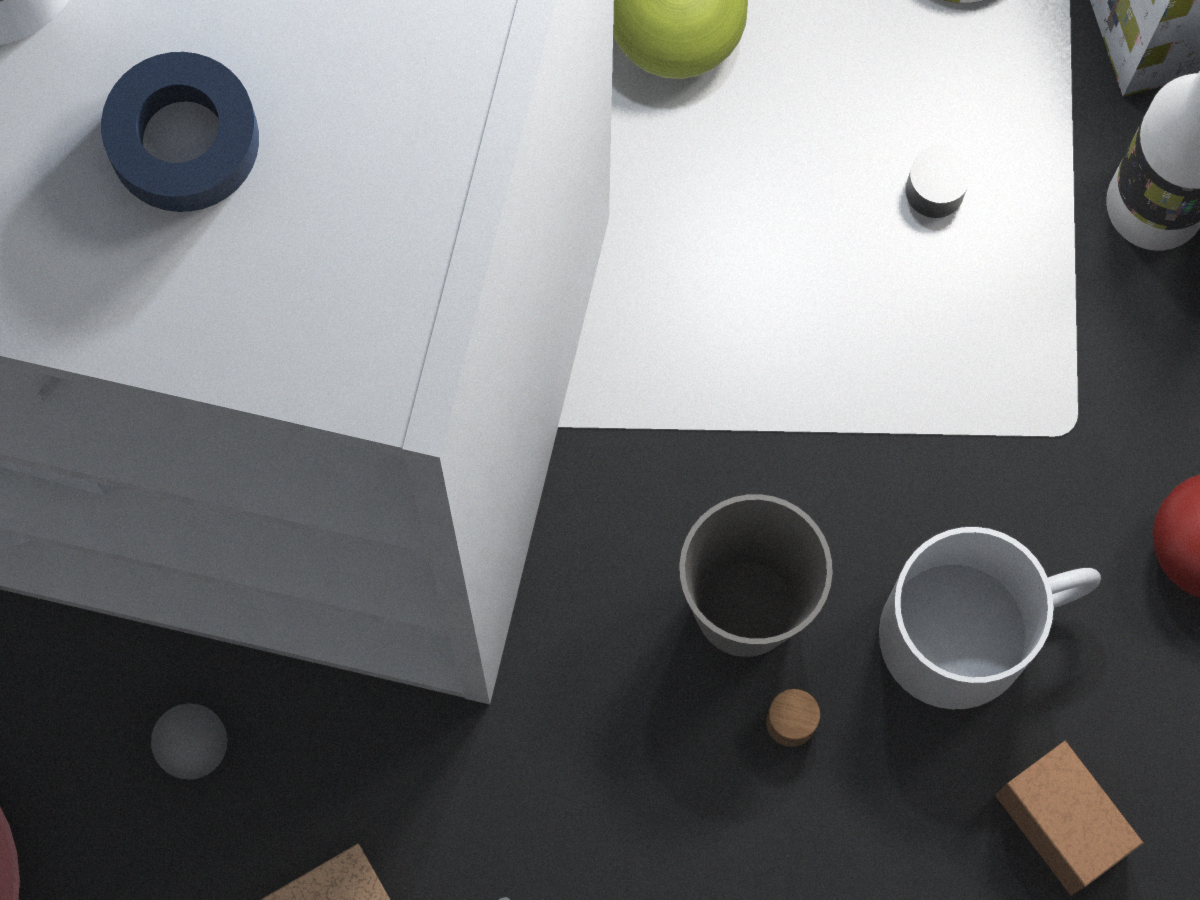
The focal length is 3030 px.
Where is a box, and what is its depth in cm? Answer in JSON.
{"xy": [1068, 818], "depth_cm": 167.8}
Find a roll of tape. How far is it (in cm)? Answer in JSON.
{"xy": [161, 91], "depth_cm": 117.5}
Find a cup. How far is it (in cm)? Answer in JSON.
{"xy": [754, 573], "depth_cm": 176.0}
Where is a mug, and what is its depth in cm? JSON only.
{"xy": [971, 616], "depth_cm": 175.5}
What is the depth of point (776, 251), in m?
1.809
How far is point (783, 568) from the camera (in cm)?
174.4
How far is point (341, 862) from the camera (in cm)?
170.2
